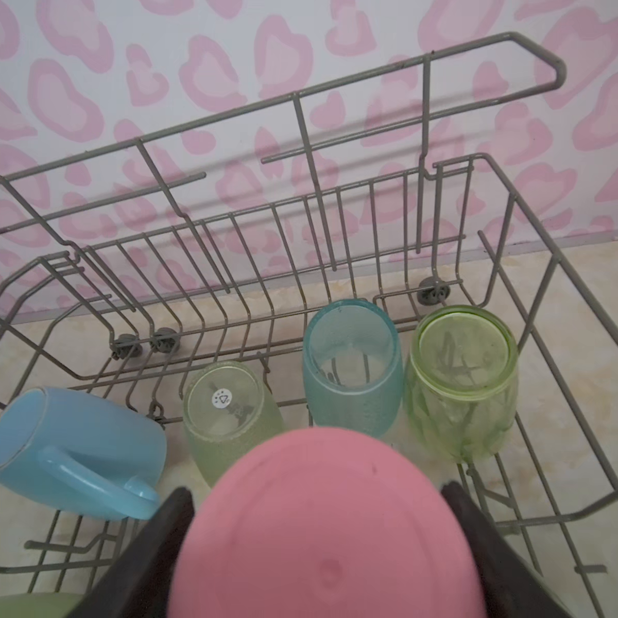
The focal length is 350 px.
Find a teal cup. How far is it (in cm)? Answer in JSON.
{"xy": [353, 361], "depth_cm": 20.1}
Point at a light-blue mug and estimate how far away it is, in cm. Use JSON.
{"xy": [79, 453], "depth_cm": 24.6}
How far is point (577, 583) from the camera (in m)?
0.240
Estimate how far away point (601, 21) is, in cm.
29.8
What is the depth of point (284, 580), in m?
0.068
